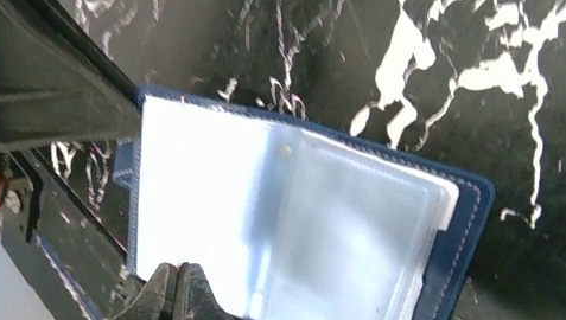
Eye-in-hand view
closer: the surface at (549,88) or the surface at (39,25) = the surface at (549,88)
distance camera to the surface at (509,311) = 176 millimeters
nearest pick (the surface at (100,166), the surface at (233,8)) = the surface at (233,8)
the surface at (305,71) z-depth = 213 millimeters
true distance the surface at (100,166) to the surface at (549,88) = 251 millimeters
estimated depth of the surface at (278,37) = 219 millimeters
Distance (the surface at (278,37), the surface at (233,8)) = 29 millimeters
